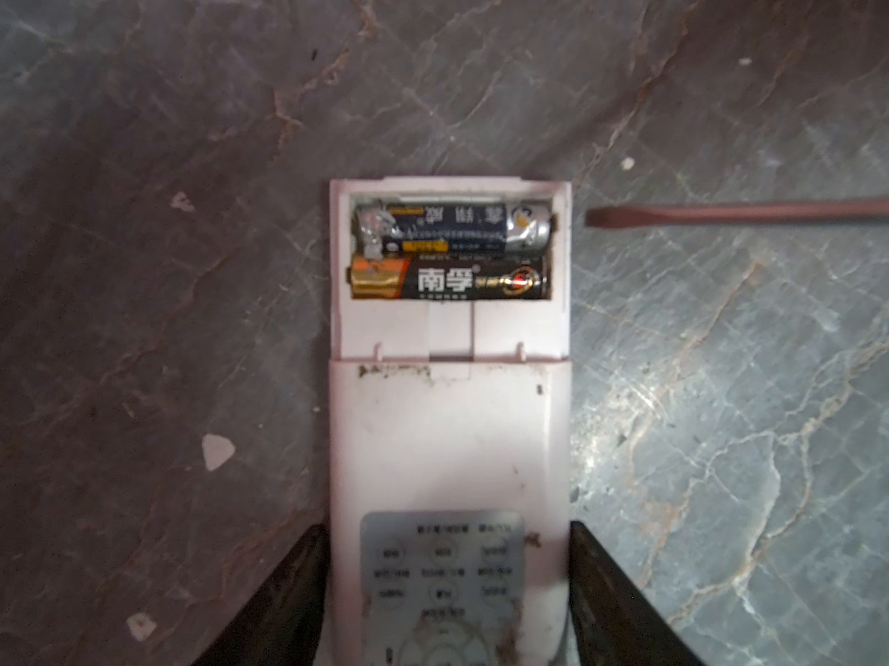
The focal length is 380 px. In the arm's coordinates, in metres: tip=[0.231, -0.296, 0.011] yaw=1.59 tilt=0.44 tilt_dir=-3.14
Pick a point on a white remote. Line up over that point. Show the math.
White remote: pixel (448, 439)
Going straight down, the gripper lands at: (442, 547)
Error right in the image ≈ 0.002 m
Error up in the image ≈ 0.029 m
Image right, in the arm's axes = (cos(yaw), sin(yaw)) = (cos(1.59), sin(1.59)) = (-0.019, 1.000)
Image up, in the arm's axes = (-sin(yaw), cos(yaw)) = (-1.000, -0.019)
Move = error right × image right + error up × image up = 0.002 × (-0.019, 1.000) + 0.029 × (-1.000, -0.019) = (-0.029, 0.001) m
Target = tip + move = (0.231, -0.296) + (-0.029, 0.001) = (0.202, -0.295) m
Length of the move = √((-0.029)² + 0.001²) = 0.029 m
Lined up before the move (within 0.02 m)? 0.029 ≥ 0.02, so no
